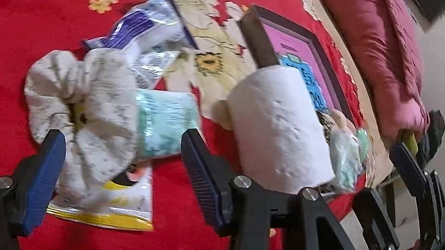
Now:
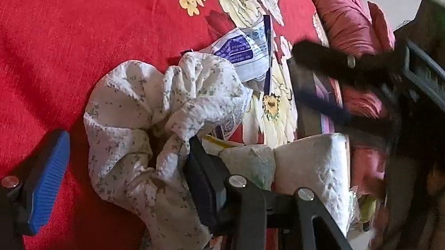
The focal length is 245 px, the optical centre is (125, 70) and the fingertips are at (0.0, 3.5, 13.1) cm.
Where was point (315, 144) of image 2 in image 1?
[252, 82]
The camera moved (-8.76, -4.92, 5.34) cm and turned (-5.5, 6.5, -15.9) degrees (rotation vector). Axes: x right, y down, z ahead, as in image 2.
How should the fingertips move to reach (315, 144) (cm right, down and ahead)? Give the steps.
In image 1: (252, 82)
Lens distortion: too large to triangulate
Estimated depth ≈ 17.1 cm
Right of the camera ≈ 17.9 cm
Down from the camera ≈ 7.0 cm
Offset = (right, down, depth) - fingertips = (17.9, 7.0, 17.1) - (0.0, 3.5, 13.1) = (17.9, 3.5, 4.0) cm
Would closing now pinch that exact spot? no
